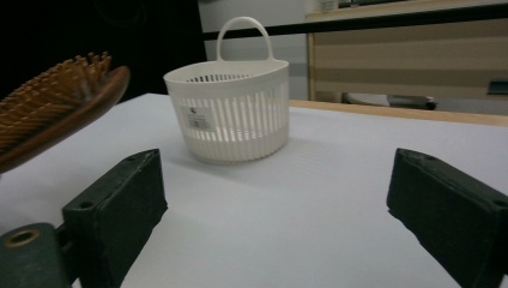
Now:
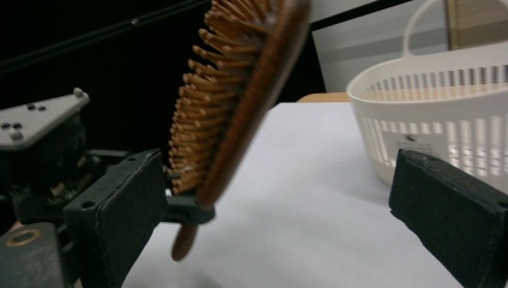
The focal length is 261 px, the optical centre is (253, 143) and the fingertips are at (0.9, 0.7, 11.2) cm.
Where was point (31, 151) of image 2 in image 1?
out of view
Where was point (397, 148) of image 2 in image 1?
[189, 119]
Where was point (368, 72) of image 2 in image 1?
[192, 67]
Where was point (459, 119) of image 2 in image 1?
[216, 98]
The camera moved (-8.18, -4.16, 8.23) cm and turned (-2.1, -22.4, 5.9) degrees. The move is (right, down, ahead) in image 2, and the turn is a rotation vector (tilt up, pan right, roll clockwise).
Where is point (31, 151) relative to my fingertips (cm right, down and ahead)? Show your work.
Same point in image 1: out of view, so can't triangulate
Depth by eye ≈ 15.9 cm
Right of the camera = (x - centre x) × depth / focal length = (31 - 253) × 15.9 / 261 = -13.5 cm
Down from the camera = (y - centre y) × depth / focal length = (151 - 143) × 15.9 / 261 = 0.5 cm
Offset = (right, down, depth) - fingertips = (-13.5, 0.5, 15.9) - (0.9, 0.7, 11.2) = (-14.4, -0.2, 4.7) cm
Between the fingers? no
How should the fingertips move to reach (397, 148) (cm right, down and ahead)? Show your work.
Same point in image 1: (189, 119)
Lens distortion: small
With the camera's turn undone = (189, 119) rotated by (2.1, 22.4, -5.9) degrees = (290, 111)
Shift in x = 290 - 397 = -107 px
Pixels from centre = 290 - 253 = 37 px
Depth = (focal length × move right - pixels from centre × move ahead) / shift = (261 × (-8.18) - 37 × 8.23) / (-107) = (-2134.98 - 304.51) / (-107) = -2439.49 / (-107) = 22.8 cm
Right of the camera = (x - centre x) × depth / focal length = (397 - 253) × 22.8 / 261 = 12.6 cm
Down from the camera = (y - centre y) × depth / focal length = (148 - 143) × 22.8 / 261 = 0.4 cm
Offset = (right, down, depth) - fingertips = (12.6, 0.4, 22.8) - (0.9, 0.7, 11.2) = (11.7, -0.3, 11.6) cm
Between the fingers? no
